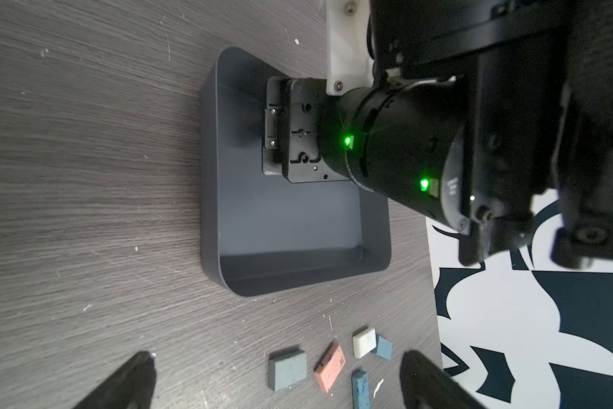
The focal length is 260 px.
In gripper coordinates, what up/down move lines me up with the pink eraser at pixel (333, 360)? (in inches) In gripper coordinates, the vertical correction needed to align with the pink eraser at pixel (333, 360) is 7.3 in down.
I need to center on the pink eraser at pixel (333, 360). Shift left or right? The answer is right.
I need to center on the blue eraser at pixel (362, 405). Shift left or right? The answer is right.
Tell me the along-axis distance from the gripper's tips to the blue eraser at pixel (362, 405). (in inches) The blue eraser at pixel (362, 405) is 5.3 in ahead.
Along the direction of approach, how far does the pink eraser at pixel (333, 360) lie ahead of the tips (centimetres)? Approx. 13.9 cm.
